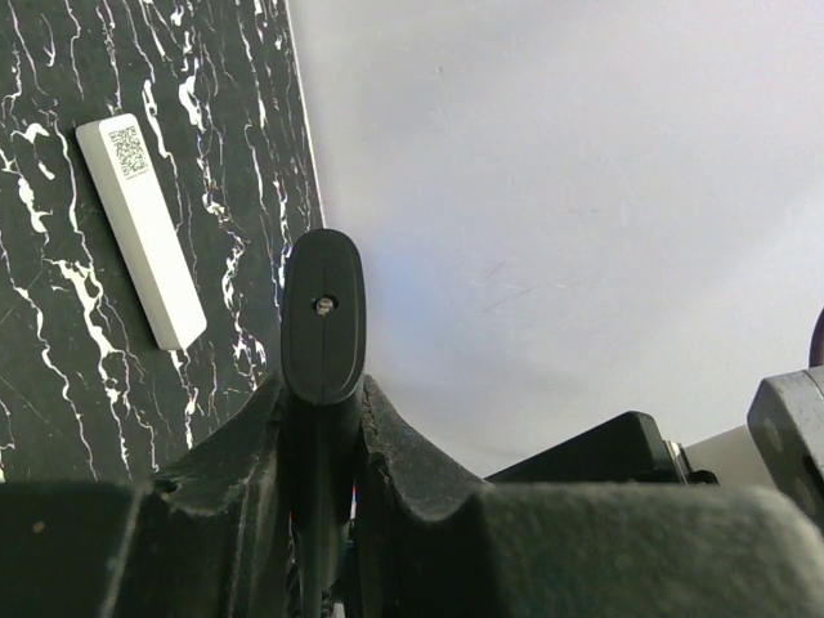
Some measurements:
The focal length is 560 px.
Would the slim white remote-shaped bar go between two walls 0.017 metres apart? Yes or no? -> No.
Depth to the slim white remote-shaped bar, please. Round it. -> About 0.32 metres.
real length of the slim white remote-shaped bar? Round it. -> About 0.15 metres.
